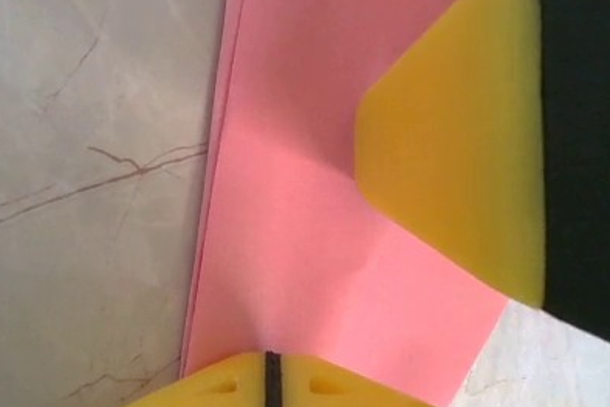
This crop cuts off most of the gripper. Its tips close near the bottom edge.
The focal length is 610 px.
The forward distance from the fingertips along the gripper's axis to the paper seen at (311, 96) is 25 millimeters.
